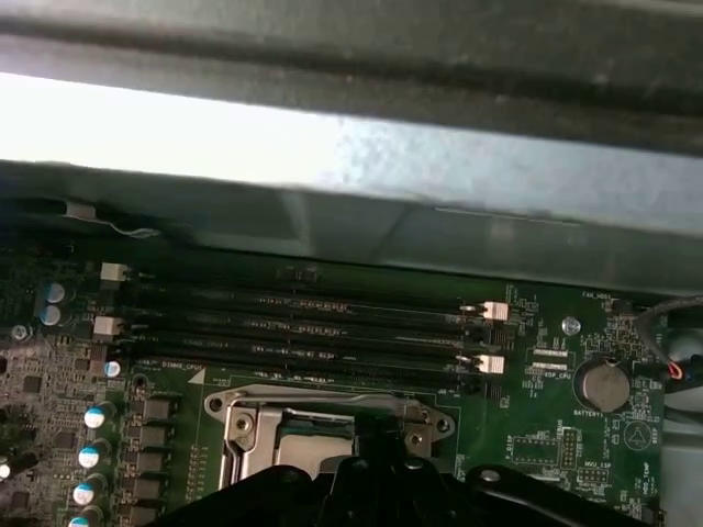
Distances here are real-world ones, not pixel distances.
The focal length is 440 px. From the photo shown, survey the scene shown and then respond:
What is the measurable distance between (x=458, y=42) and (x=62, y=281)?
192 millimetres

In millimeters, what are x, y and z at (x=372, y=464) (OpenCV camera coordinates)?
(6, 50, 110)

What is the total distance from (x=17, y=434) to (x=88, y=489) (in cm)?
3.9

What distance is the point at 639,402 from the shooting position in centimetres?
18.6

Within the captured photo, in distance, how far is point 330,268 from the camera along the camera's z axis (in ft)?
0.600

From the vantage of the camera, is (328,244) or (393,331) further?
(393,331)

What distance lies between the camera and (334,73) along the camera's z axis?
36mm

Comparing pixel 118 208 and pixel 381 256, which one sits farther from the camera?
pixel 381 256

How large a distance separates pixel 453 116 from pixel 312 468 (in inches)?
6.38

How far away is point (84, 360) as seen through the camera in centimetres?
17.6

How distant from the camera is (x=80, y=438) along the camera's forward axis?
17.4 cm

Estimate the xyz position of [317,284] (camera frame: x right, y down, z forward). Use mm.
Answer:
(-13, 7, 182)

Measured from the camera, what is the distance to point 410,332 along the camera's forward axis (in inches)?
7.13

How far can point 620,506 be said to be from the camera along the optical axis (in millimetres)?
182

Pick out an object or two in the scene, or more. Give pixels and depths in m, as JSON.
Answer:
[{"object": "cpu", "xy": [313, 445], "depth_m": 0.170}]

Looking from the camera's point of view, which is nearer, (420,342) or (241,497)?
(241,497)

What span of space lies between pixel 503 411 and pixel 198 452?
0.127 metres

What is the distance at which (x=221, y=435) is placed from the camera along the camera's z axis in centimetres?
17.6
